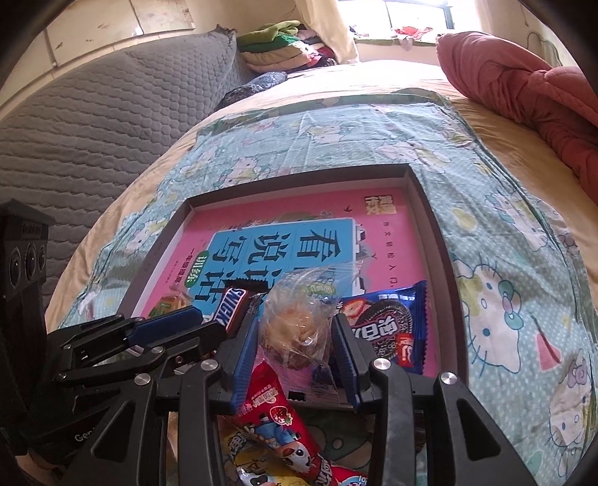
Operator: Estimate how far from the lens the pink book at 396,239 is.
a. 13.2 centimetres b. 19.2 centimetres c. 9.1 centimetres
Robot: b
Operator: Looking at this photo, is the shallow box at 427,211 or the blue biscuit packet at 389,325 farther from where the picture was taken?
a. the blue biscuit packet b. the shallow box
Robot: b
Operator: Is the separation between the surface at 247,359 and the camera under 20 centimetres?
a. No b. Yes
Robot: b
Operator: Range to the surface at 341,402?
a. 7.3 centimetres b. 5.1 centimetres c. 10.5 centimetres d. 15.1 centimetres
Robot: c
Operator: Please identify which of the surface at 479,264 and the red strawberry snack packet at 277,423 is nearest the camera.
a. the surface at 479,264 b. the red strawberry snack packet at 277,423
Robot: b
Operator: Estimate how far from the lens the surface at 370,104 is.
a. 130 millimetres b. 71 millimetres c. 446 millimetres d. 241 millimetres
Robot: c
